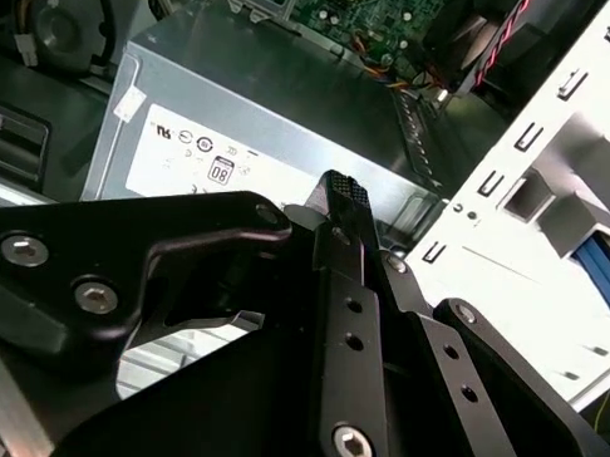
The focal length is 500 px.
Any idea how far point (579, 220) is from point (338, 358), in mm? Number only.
347
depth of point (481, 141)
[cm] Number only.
22.8
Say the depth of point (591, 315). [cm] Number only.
44.9
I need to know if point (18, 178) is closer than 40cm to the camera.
Yes.
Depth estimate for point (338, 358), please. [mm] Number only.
77
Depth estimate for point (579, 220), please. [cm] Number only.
36.2
